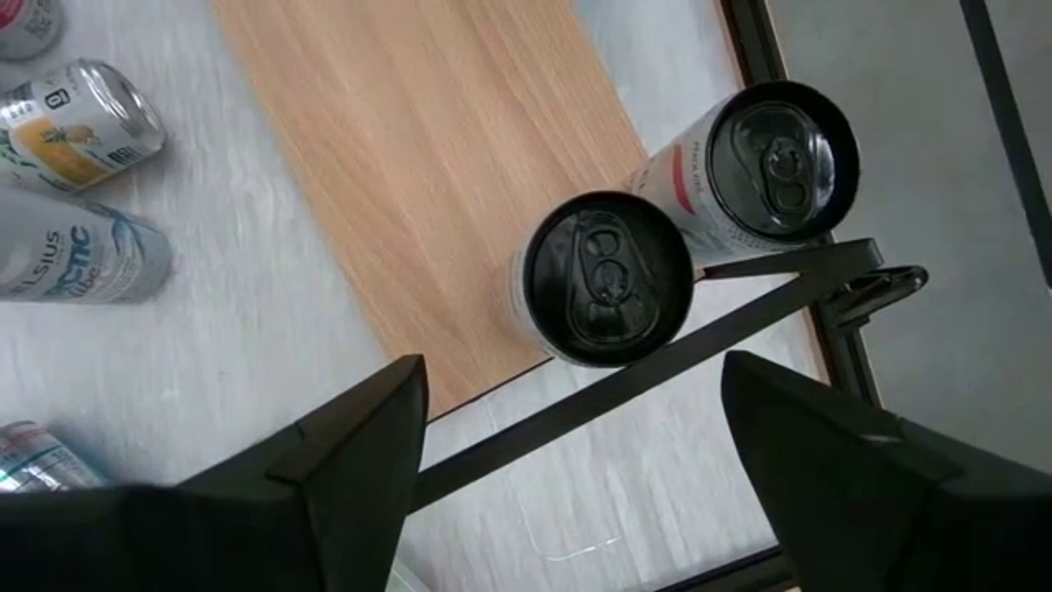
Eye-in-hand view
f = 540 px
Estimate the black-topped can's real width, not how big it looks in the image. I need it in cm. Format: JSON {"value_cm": 5.3}
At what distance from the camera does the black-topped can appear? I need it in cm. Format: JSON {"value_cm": 16.4}
